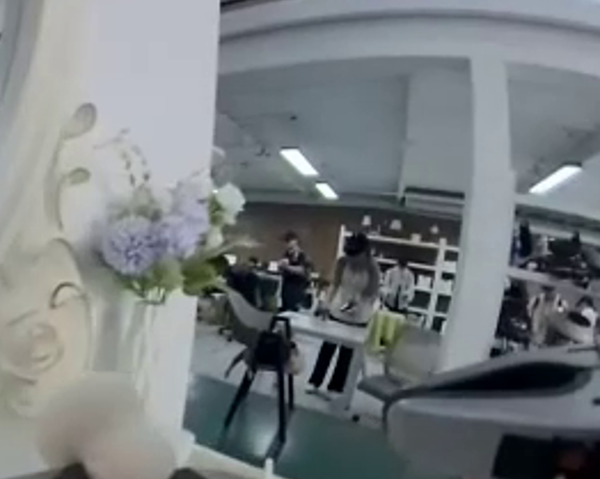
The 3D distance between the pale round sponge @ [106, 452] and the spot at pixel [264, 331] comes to 194.3 centimetres.
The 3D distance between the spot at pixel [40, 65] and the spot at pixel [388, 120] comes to 408.0 centimetres.
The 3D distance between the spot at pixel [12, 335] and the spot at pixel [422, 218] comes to 615.3 centimetres.
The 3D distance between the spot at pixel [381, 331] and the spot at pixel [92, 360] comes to 491.3 centimetres.
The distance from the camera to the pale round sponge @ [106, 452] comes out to 8.6 centimetres.
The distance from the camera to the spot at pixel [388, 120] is 397.0 centimetres.
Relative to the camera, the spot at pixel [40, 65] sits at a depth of 21.6 centimetres.
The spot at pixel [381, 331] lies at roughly 493.4 centimetres from the camera.
